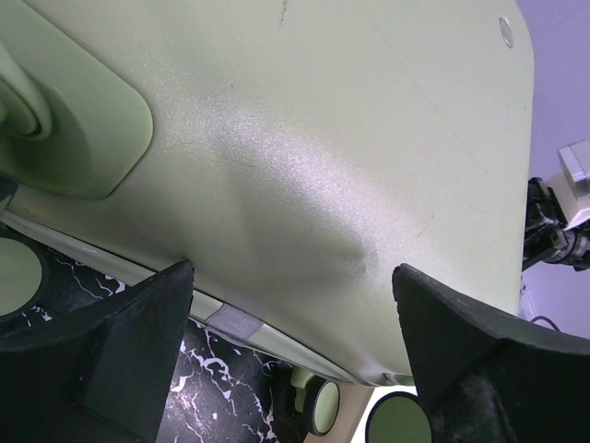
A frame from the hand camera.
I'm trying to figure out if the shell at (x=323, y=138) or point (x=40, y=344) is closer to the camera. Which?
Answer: Point (x=40, y=344), by the look of it.
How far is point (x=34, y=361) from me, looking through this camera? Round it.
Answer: About 6 cm.
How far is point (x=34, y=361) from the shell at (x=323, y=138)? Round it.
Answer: 12 cm or so.
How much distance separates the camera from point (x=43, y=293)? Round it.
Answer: Roughly 26 cm.
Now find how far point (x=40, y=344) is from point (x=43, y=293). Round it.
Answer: That's roughly 24 cm.
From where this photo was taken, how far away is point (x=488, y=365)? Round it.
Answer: Point (x=488, y=365) sits about 8 cm away.
